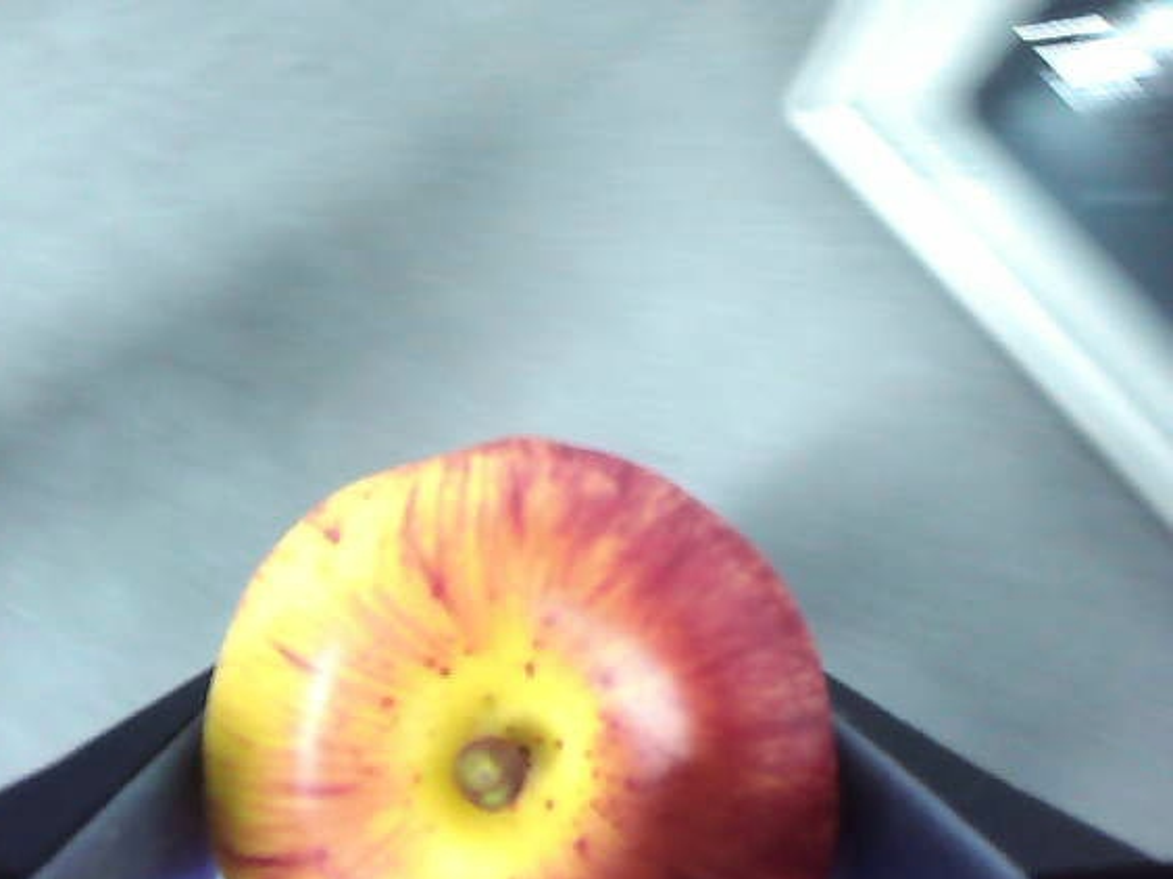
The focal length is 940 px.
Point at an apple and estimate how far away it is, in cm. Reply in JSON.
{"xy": [517, 688], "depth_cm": 9.2}
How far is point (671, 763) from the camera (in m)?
0.091
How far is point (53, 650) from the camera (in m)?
0.328
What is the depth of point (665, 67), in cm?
38.9
